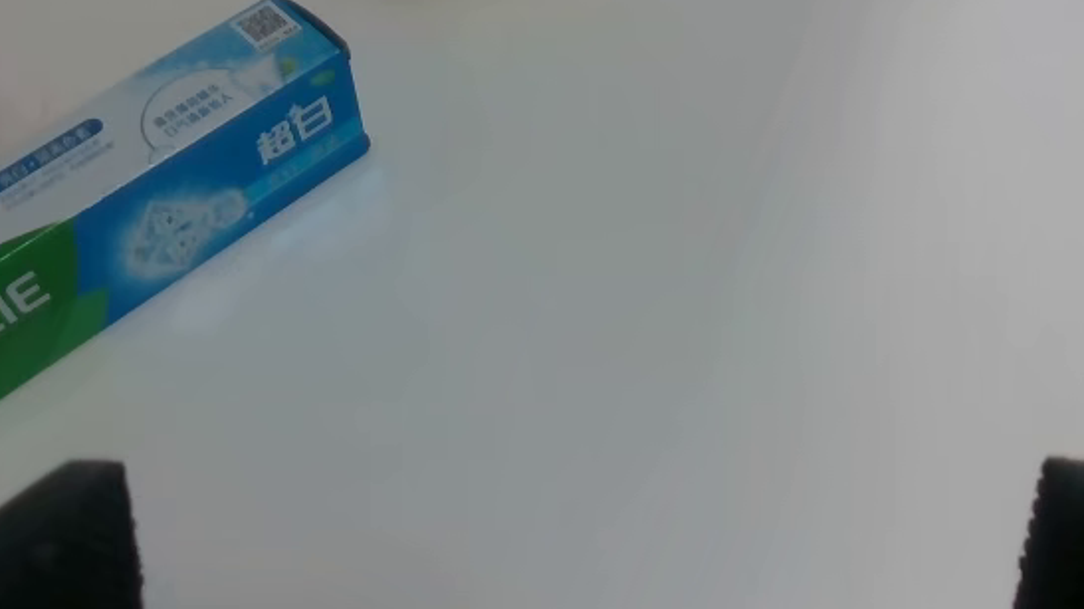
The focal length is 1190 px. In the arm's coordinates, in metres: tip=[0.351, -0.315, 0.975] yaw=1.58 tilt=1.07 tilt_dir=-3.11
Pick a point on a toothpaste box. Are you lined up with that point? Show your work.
Toothpaste box: pixel (123, 193)
Going straight down, the gripper lands: below the picture
Offset right in the picture ≈ -0.156 m
Offset up in the picture ≈ 0.217 m
Picture right, in the arm's axes = (cos(yaw), sin(yaw)) = (cos(1.58), sin(1.58)) = (-0.009, 1.000)
Picture up, in the arm's axes = (-sin(yaw), cos(yaw)) = (-1.000, -0.009)
Move = offset right · picture right + offset up · picture up = -0.156 · (-0.009, 1.000) + 0.217 · (-1.000, -0.009) = (-0.216, -0.158) m
Goal = tip + move = (0.351, -0.315) + (-0.216, -0.158) = (0.135, -0.473) m
Length of the move = √((-0.216)² + (-0.158)²) = 0.268 m
Lined up (within 0.02 m)? 0.268 ≥ 0.02, so no
